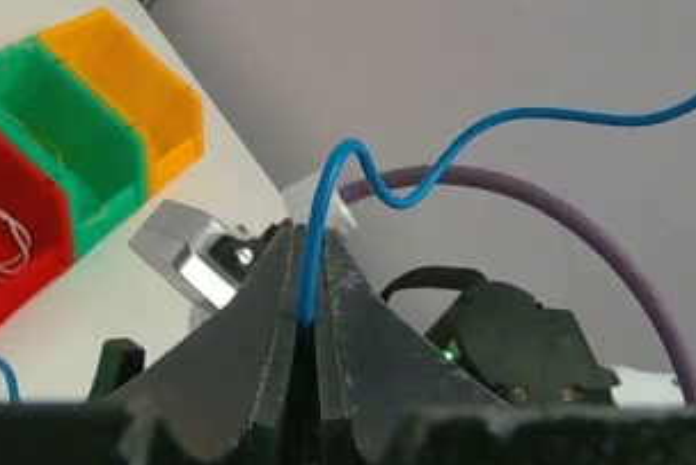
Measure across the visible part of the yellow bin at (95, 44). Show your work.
True size ~ 18.1 cm
Edge pixels: (82, 17), (191, 164)
Size in pixels = sqrt((191 - 82)**2 + (164 - 17)**2) = 183 px
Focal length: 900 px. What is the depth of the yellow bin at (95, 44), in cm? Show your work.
Depth = focal length * true size / size in pixels = 900 * 18.1 / 183 = 89.0 cm
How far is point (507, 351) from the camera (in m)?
0.315
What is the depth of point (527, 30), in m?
0.909
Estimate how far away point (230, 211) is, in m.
0.957
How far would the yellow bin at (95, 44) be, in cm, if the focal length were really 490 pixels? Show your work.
Depth = focal length * true size / size in pixels = 490 * 18.1 / 183 = 48.5 cm
